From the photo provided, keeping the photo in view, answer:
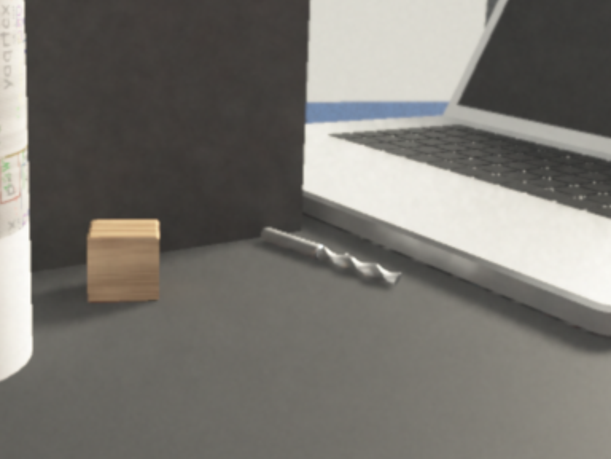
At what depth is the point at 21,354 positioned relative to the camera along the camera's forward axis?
0.948 feet

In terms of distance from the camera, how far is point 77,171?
0.371m

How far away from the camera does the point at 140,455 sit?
24.2 cm

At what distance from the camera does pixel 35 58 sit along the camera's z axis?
0.352m

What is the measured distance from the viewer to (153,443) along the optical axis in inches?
9.73

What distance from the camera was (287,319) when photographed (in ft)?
1.087

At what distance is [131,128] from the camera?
1.244 feet
